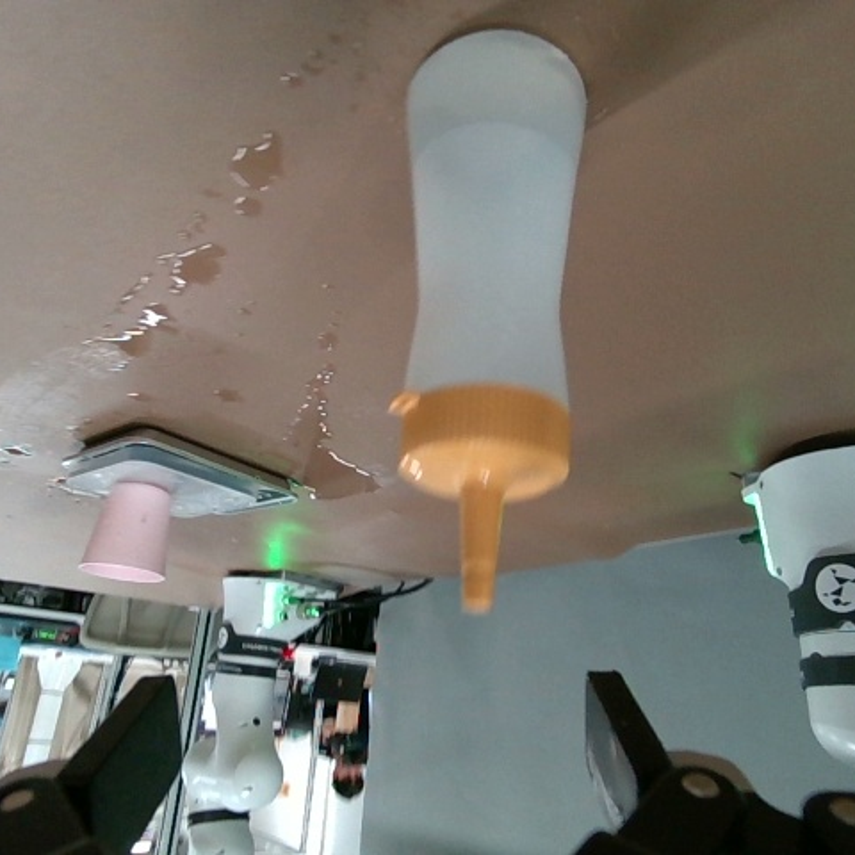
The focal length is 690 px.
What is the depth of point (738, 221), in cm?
33.1
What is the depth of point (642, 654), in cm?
154.4
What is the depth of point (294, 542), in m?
1.065
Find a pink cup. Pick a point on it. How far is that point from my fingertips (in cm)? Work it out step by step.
Where the fingertips would meet: at (384, 681), depth ≈ 16.4 cm
Pink cup: at (127, 551), depth ≈ 62.2 cm
Ahead = object depth - fingertip depth = 62.2 - 16.4 = 45.8 cm
Right of the fingertips ≈ -26.3 cm
Down from the fingertips ≈ 5.0 cm
Total distance = sqrt(ahead^2 + right^2 + down^2) = sqrt(45.8^2 + (-26.3)^2 + 5.0^2) = 53.1 cm
